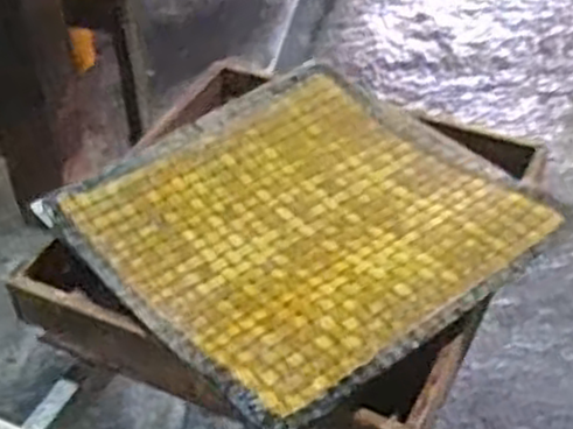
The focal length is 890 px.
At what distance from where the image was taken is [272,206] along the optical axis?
3.828ft

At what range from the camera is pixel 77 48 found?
2438mm

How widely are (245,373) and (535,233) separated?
1.301 feet

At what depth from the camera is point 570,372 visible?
178.0 centimetres

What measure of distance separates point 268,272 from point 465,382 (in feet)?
2.719

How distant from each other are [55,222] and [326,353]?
16.45 inches

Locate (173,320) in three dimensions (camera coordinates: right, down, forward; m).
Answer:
(-0.130, 0.122, 1.018)

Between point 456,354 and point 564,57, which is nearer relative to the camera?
point 456,354

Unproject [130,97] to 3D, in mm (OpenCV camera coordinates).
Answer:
(-354, -266, 2016)

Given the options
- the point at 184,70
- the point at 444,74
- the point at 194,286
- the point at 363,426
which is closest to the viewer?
the point at 363,426

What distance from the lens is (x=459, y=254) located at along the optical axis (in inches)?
40.99

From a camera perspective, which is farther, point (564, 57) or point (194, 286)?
point (564, 57)

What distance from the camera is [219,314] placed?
102.4cm

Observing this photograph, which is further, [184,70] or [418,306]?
[184,70]

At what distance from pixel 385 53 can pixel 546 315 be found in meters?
1.077

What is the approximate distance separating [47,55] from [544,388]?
1.213m

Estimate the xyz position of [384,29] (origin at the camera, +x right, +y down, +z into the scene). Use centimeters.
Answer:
(30.6, -57.6, 277.6)

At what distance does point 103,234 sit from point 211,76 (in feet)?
1.449

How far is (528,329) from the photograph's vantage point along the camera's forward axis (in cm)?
187.3

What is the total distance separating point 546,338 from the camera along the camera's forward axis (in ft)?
6.084

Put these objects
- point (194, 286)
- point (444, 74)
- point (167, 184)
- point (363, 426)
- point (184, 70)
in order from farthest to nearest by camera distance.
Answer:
point (184, 70) > point (444, 74) > point (167, 184) > point (194, 286) > point (363, 426)

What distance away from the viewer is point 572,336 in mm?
1855

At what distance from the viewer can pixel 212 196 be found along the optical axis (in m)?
1.177
